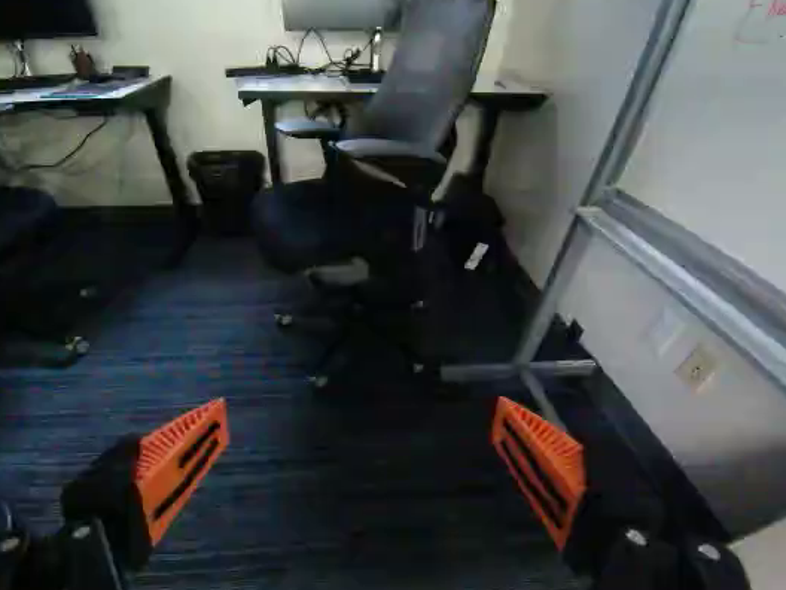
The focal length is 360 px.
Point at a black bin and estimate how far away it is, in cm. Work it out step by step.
Position in the image: (228, 178)
Endpoints: (226, 151), (226, 234)
Apparent size = 234 - 151 = 83 px
Actual size ~ 43.6 cm
Depth = focal length * actual size / apparent size = 360 * 43.6 / 83 = 189.1 cm
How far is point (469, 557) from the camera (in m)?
0.86
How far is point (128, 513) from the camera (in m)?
0.11
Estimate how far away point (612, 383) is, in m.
1.17
